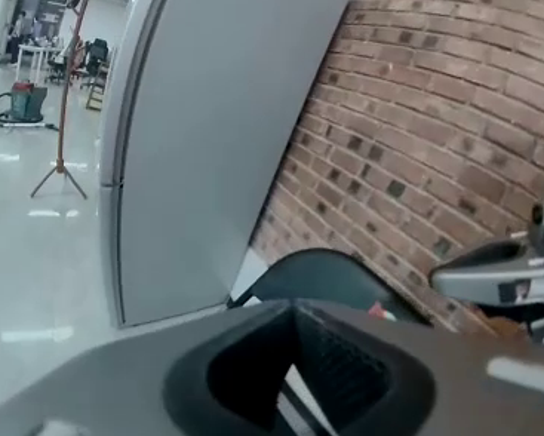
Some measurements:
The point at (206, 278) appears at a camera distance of 0.92 meters.
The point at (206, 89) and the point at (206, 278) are 0.72 meters apart.
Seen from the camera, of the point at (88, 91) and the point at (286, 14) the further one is the point at (88, 91).
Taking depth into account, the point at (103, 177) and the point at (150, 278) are 0.41 meters apart.
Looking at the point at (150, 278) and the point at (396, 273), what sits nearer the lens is the point at (396, 273).
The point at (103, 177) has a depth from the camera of 0.46 meters.
